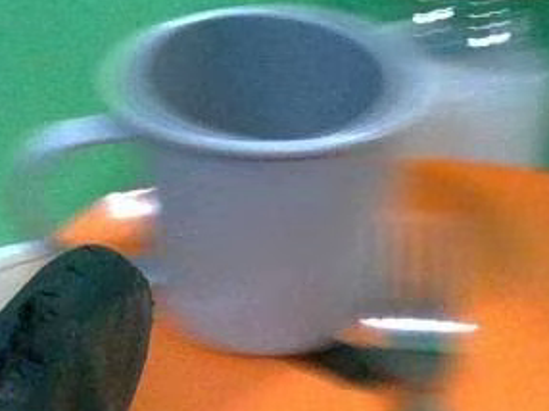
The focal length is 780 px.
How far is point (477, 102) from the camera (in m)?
0.35
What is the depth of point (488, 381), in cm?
22.1
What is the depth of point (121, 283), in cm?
9.2
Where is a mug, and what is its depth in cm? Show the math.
Position in the image: (267, 112)
Opposite edges: (163, 301), (264, 7)
Size in the image = sqrt((264 - 163)**2 + (301 - 7)**2) = 311 px
Actual size ~ 9.1 cm
Depth = focal length * actual size / size in the image = 780 * 9.1 / 311 = 22.8 cm
